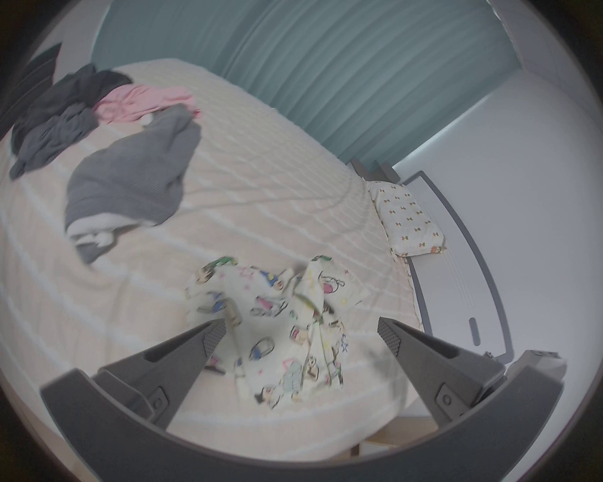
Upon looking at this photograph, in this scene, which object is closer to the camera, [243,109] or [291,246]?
[291,246]

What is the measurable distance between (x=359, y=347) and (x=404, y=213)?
3.113 ft

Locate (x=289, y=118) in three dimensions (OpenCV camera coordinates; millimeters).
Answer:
(-88, -1005, 1142)

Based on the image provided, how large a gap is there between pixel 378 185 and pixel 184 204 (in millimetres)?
1227

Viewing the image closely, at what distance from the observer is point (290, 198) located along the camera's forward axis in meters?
0.452

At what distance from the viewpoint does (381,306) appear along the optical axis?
497 mm

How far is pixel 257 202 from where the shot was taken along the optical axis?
0.362 m

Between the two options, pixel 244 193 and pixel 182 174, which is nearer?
pixel 182 174

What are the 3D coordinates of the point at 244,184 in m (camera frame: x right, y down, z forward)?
(-0.135, -0.138, 0.368)

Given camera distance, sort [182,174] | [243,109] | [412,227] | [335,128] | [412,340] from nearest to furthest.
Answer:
[412,340], [182,174], [243,109], [412,227], [335,128]

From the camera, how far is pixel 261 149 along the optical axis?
1.638 ft

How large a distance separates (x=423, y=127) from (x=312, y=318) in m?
1.866

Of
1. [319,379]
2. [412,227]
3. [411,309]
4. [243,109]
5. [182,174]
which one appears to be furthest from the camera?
[412,227]

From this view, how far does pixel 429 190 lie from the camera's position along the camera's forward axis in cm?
106.1

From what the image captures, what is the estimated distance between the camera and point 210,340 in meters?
0.073

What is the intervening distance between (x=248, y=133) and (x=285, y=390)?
2.296 feet

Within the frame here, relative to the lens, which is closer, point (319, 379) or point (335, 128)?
point (319, 379)

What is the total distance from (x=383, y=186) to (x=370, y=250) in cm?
73.9

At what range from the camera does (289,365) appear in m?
0.193

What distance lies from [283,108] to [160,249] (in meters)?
1.382

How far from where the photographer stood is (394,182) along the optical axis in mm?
1311

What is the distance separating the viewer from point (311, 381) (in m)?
0.203

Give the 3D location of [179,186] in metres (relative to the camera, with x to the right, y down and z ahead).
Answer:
(-0.216, -0.098, 0.241)
